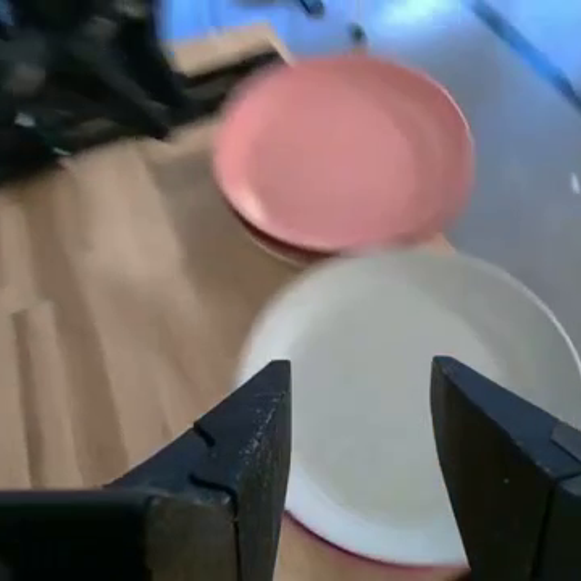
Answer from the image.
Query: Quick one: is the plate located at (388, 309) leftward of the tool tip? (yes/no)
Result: No.
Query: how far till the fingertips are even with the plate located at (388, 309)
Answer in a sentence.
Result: The remaining forward travel before the fingers are even with the plate located at (388, 309) is 23.2 centimetres.
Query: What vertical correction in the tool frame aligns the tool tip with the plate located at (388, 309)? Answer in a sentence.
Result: The TCP, moving up or down in the end effector's frame to center on the plate located at (388, 309), needs to go 7.9 centimetres down.
